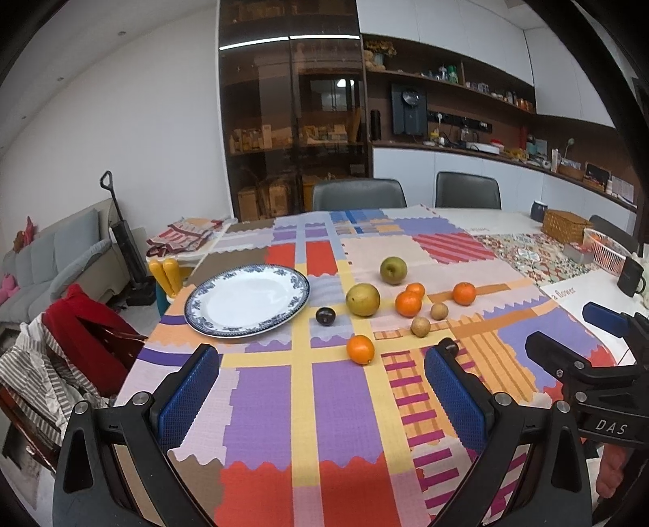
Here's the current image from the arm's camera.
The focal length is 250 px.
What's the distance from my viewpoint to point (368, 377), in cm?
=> Close to 26.9 centimeters.
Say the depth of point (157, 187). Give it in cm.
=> Somewhere near 153.5 centimeters.
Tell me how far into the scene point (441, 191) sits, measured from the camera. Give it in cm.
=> About 102.4 centimeters from the camera.
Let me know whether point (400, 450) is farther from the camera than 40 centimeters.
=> No
